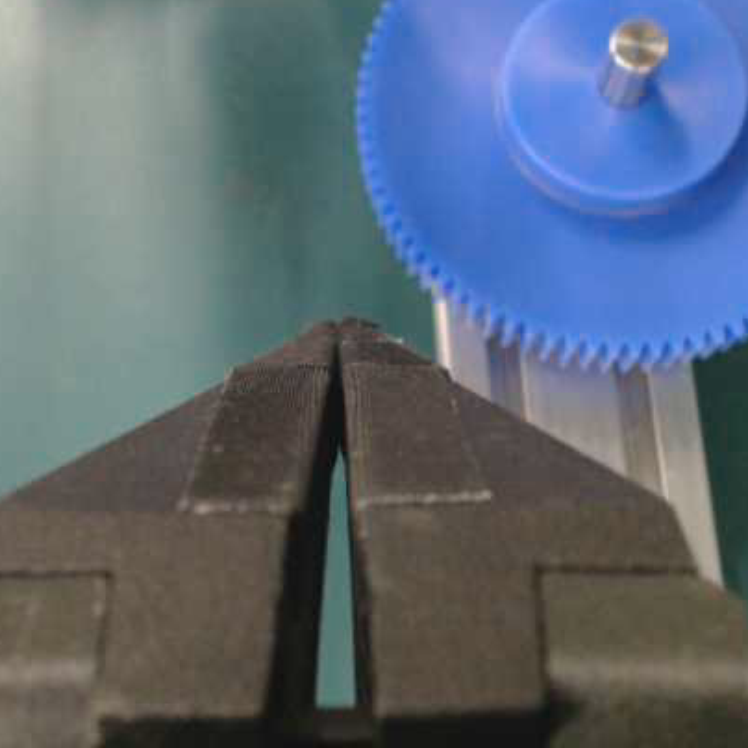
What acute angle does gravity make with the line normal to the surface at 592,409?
~3°.

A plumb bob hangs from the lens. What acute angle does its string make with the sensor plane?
~76°.

